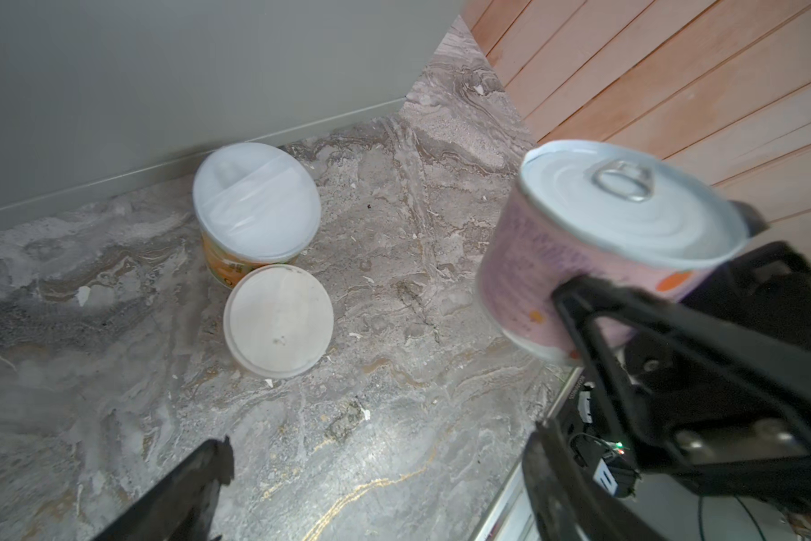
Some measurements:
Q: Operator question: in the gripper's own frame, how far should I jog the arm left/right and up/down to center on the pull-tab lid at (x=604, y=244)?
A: right by 7.5 cm and up by 5.3 cm
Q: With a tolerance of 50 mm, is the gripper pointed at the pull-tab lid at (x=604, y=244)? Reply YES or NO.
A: NO
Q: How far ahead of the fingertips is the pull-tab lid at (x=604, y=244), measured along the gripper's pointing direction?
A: 2.9 cm
